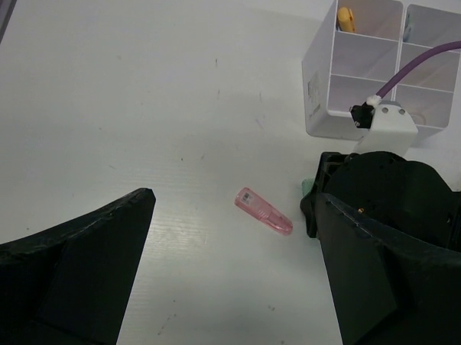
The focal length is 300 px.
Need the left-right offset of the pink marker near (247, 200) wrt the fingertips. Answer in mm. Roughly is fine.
right by 8 millimeters
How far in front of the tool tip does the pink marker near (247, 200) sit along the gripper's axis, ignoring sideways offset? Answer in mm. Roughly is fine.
roughly 130 millimeters
